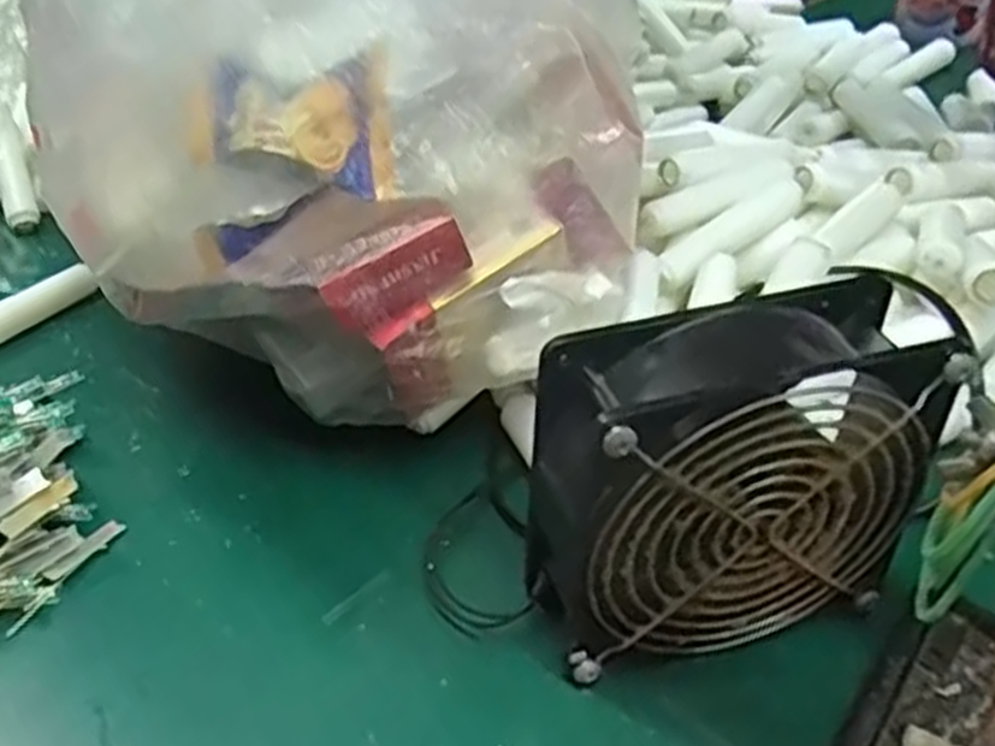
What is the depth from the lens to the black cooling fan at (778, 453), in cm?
30.4
